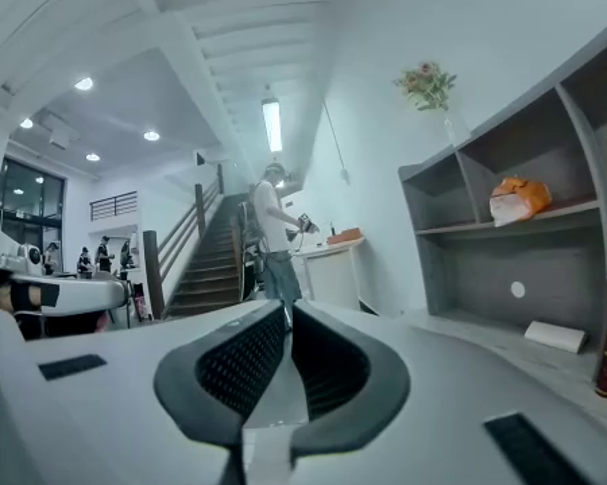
Which of the point at 341,65 and the point at 437,88 is at the greater distance from the camera?
the point at 341,65
Out of the point at 263,92 and the point at 390,37, which one is the farther away?
the point at 263,92
Can you tell if the point at 147,267 is closer to the camera than the point at 255,78?
no
How far away from the viewer does the point at 271,30 sit? Round it.
116 centimetres
what's the real distance the point at 147,267 to the point at 255,78
Round it.
287 centimetres
